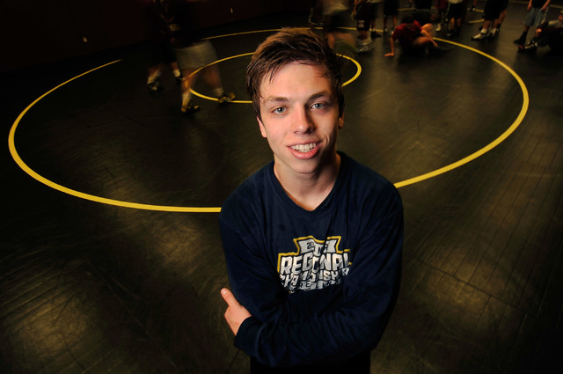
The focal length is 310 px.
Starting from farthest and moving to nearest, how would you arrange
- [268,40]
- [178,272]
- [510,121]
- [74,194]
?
[510,121] → [74,194] → [178,272] → [268,40]

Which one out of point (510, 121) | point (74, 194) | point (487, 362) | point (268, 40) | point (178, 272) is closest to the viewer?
point (268, 40)

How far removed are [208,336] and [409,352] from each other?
163 cm

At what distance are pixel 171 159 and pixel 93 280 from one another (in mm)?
2327

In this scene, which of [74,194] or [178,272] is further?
[74,194]

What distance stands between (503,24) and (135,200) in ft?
42.0

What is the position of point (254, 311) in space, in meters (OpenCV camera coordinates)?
(-0.11, 0.53, 1.33)

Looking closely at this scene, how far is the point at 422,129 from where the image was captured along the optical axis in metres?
5.35

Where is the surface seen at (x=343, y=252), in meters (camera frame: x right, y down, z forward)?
(0.28, 0.29, 1.41)

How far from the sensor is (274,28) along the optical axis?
39.7 feet

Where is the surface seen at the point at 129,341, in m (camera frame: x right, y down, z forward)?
(-1.29, 1.31, 2.67)

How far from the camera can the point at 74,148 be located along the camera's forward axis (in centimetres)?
552

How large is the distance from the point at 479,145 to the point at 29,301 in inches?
236

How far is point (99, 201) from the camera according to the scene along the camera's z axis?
4.24 metres

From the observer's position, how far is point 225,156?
5.01 metres

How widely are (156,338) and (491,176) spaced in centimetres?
435

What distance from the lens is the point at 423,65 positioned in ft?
26.1

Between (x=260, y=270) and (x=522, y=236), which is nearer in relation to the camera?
(x=260, y=270)

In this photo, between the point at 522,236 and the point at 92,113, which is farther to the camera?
the point at 92,113

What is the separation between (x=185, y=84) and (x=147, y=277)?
14.2ft

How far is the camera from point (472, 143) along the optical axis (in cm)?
486

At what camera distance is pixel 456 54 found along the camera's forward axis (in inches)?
332

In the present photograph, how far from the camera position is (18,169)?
500 cm
